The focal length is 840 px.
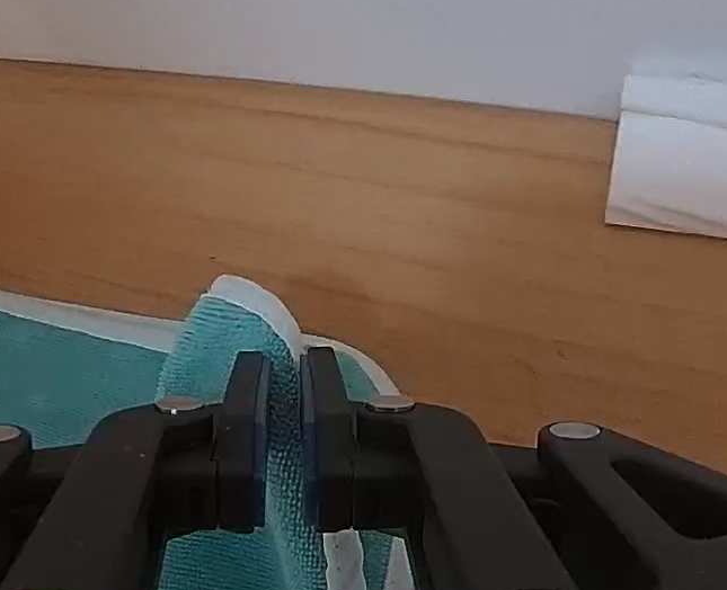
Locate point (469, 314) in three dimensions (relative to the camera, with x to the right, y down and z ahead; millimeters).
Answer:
(28, 5, 219)

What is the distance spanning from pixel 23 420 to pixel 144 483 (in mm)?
165

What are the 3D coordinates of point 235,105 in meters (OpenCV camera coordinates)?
(-0.044, -0.064, 0.278)

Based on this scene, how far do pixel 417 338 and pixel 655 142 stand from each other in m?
0.085

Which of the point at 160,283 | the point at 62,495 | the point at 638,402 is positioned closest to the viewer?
the point at 62,495

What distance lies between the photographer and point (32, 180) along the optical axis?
282 millimetres

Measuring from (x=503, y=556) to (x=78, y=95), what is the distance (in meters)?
0.278

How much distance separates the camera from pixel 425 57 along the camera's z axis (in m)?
0.243

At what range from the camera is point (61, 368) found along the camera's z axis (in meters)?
0.234

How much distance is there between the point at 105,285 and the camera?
9.83 inches

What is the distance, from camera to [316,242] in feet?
0.792

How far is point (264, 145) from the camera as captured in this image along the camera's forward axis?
265mm

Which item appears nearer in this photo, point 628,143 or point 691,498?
point 691,498

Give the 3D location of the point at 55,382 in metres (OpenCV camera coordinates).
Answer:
(-0.088, 0.027, 0.231)

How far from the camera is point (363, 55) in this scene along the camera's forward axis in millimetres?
250

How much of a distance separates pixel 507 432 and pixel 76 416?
0.382 ft

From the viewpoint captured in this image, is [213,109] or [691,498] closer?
[691,498]

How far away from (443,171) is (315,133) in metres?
0.046

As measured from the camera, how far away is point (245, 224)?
250 millimetres

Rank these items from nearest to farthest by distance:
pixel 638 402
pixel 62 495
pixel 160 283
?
pixel 62 495 < pixel 638 402 < pixel 160 283

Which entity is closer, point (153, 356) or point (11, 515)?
point (11, 515)

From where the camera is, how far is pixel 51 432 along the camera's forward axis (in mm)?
222
